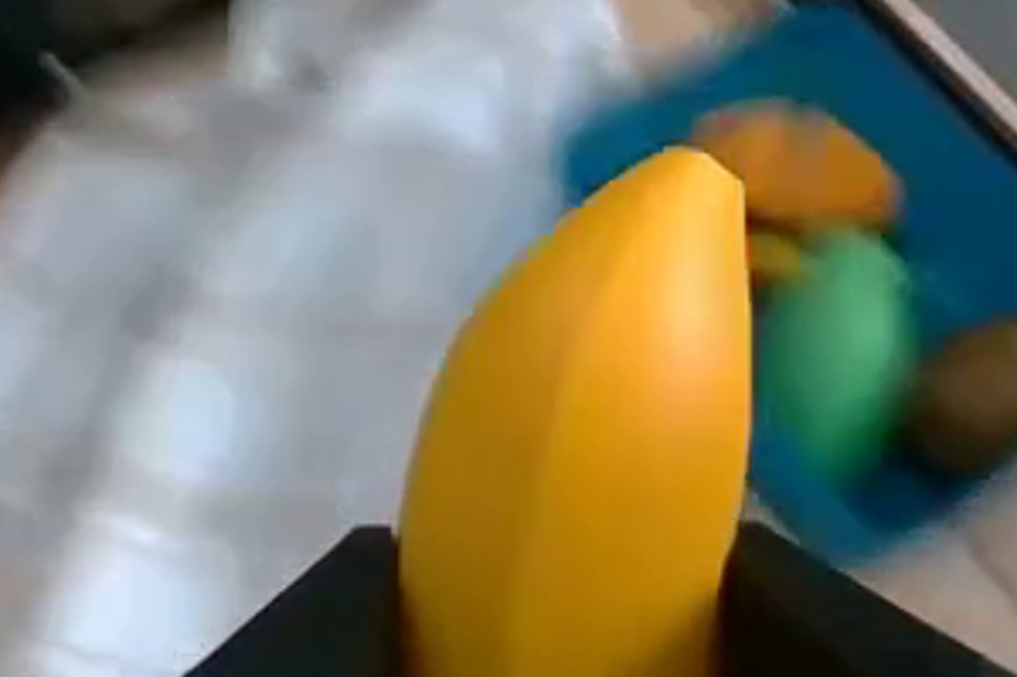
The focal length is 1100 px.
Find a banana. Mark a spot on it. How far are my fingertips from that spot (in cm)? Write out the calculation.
Where the fingertips would meet: pixel (575, 572), depth ~ 10.9 cm
Banana: pixel (576, 471), depth ~ 8.6 cm
Forward = object depth - fingertip depth = 8.6 - 10.9 = -2.3 cm
Right of the fingertips ~ -0.2 cm
Down from the fingertips ~ -1.2 cm
Distance = sqrt(forward**2 + right**2 + down**2) = sqrt((-2.3)**2 + (-0.2)**2 + (-1.2)**2) = 2.6 cm
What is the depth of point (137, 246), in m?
0.450
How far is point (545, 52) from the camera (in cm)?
46.4
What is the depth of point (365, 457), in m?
0.383
